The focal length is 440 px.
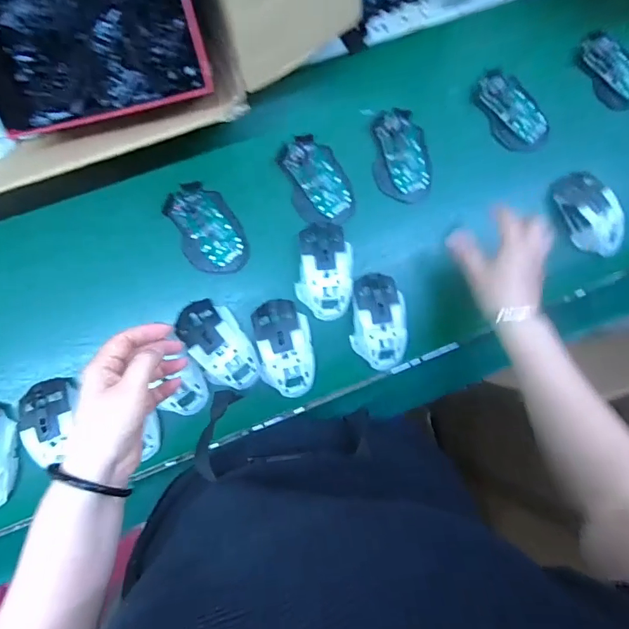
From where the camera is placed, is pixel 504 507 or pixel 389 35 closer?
pixel 389 35

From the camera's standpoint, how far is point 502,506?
2.778 feet

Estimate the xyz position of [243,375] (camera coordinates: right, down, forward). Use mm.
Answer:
(-85, 72, 528)

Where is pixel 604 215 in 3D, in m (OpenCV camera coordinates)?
(0.371, -0.126, 0.566)

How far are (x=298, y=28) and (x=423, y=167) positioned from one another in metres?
0.221

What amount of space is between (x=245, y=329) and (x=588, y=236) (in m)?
0.471

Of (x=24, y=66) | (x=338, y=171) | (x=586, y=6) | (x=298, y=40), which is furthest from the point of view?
(x=586, y=6)

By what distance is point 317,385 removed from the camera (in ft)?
1.804

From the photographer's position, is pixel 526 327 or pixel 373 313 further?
pixel 373 313

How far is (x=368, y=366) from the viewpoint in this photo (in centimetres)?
55.5

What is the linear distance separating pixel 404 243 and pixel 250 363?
247 mm

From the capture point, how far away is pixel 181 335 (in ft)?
1.639

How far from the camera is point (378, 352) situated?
53.7 cm

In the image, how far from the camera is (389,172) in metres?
0.561

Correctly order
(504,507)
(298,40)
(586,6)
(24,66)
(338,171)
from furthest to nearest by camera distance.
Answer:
(504,507) > (586,6) > (338,171) > (298,40) > (24,66)

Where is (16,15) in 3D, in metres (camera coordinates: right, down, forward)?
(-0.265, -0.266, 0.385)

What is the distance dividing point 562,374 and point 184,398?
0.408m

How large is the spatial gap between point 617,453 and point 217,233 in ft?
1.512

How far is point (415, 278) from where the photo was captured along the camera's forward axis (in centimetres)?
57.4

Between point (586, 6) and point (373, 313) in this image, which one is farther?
point (586, 6)

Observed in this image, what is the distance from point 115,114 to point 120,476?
1.018 feet

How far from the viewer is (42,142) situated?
44.6 centimetres

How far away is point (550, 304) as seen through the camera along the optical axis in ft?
1.977
